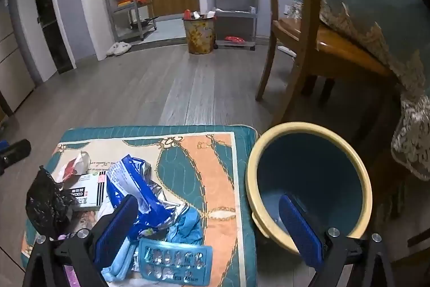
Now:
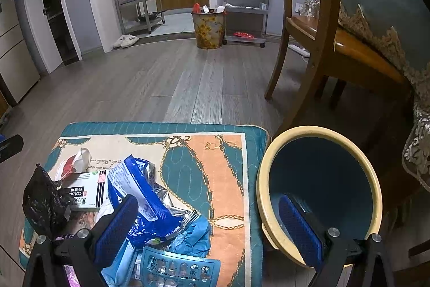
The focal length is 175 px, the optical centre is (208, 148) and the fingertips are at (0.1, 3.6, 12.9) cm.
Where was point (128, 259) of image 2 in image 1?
[125, 250]
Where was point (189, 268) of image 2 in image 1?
[183, 255]
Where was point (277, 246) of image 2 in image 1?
[268, 235]
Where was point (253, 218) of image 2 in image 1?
[244, 209]
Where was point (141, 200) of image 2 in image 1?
[137, 194]
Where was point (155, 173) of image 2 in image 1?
[151, 171]
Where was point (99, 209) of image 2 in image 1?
[100, 208]
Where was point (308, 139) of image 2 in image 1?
[296, 135]
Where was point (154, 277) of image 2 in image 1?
[152, 268]
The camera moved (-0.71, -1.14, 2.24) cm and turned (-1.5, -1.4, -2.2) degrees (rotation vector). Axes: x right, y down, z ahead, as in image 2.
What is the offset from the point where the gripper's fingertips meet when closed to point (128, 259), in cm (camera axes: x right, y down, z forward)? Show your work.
In image 1: (125, 250)
Lens distortion: too large to triangulate
Estimated depth ≈ 17.6 cm
Right of the camera ≈ -10.4 cm
Down from the camera ≈ 14.4 cm
Offset = (right, down, depth) − fingertips = (-10.4, 14.4, 17.6) − (0.1, 3.6, 12.9) = (-10.5, 10.8, 4.7) cm
Would closing now pinch that exact spot? no
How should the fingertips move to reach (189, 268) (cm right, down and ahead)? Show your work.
In image 1: (183, 255)
Lens distortion: too large to triangulate
Estimated depth ≈ 17.0 cm
Right of the camera ≈ -2.2 cm
Down from the camera ≈ 14.0 cm
Offset = (right, down, depth) − fingertips = (-2.2, 14.0, 17.0) − (0.1, 3.6, 12.9) = (-2.3, 10.4, 4.1) cm
Would closing now pinch that exact spot? no
